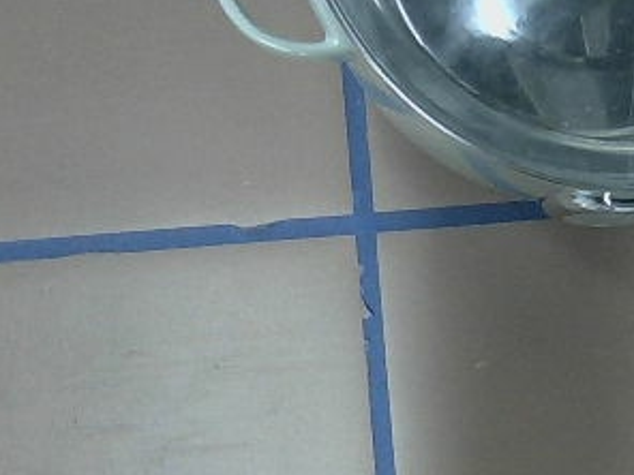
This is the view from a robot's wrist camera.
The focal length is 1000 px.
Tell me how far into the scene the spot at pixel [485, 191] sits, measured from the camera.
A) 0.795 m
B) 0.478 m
B
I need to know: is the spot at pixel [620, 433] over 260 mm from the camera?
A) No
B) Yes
B
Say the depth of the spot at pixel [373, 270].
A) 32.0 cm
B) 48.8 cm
B
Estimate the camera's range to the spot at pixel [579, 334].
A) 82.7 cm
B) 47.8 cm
B
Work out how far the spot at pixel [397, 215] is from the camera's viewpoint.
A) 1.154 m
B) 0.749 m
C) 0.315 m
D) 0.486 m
D
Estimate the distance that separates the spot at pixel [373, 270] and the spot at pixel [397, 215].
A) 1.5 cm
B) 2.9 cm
B
